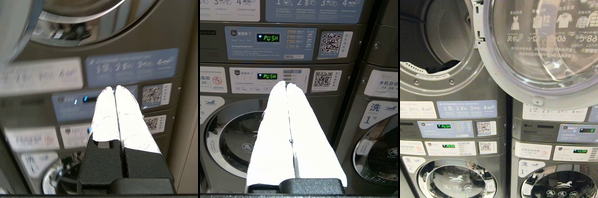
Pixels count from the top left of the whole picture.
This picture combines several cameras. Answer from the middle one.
does the control panel seen at (269, 76) sit further than 300 mm away from the lens
Answer yes or no.
Answer:
Yes
Is the distance from the camera to point (360, 181) greater than the distance to point (201, 53)? Answer yes or no.
Answer:
Yes
If I'm looking through this camera, how far away is point (342, 20)? Answer in a sentence.
Answer:
The depth of point (342, 20) is 575 mm.
Which object has the greater depth, point (243, 82) or point (384, 188)? Answer in a sentence.
Answer:
In terms of distance to the camera, between point (243, 82) and point (384, 188) the larger belongs to point (384, 188).
Along the viewing direction, how far away is point (332, 131)? Answer in a sentence.
Answer:
Point (332, 131) sits 871 mm from the camera.
Quick one: depth of point (260, 52)? Answer in a sentence.
Answer:
The camera is separated from point (260, 52) by 574 mm.
